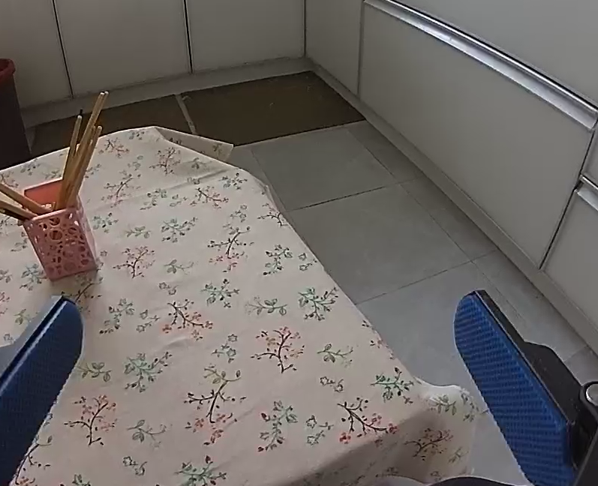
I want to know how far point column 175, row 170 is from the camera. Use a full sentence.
Point column 175, row 170 lies at roughly 27.6 inches from the camera.

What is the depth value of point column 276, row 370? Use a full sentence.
The camera is separated from point column 276, row 370 by 18.0 inches.

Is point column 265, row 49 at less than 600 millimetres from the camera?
no

